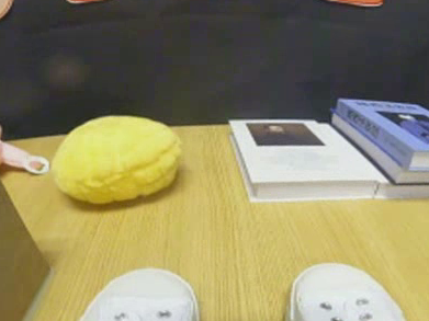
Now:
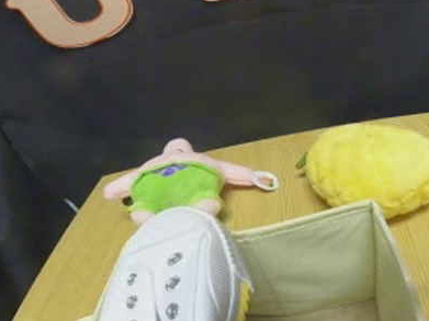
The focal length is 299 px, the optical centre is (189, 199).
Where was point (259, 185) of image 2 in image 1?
[28, 168]
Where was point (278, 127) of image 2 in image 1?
hidden
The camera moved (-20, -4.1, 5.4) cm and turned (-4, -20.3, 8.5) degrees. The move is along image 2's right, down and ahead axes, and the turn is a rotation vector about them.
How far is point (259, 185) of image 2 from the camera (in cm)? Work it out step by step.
Same point in image 1: (28, 168)
Lens distortion: too large to triangulate
Depth by eye ~ 39.7 cm
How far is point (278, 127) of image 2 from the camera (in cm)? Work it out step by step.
Same point in image 1: hidden, so can't triangulate
Depth by eye ~ 55.1 cm
